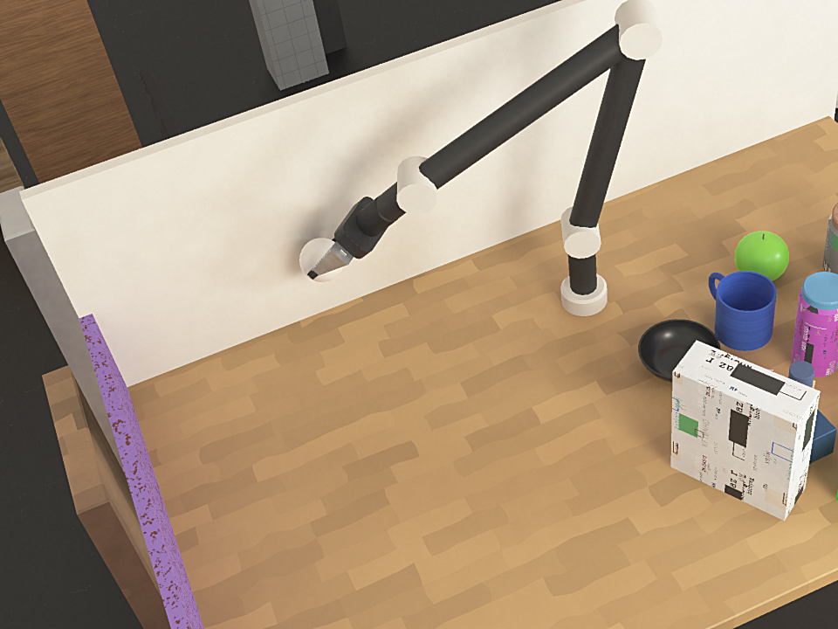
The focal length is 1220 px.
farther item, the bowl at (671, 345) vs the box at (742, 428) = The bowl
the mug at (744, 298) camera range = 183 cm
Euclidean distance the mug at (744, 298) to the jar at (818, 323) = 18 cm
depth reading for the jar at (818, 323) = 166 cm
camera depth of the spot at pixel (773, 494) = 156 cm
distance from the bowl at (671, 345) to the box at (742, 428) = 31 cm
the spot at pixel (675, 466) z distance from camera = 166 cm
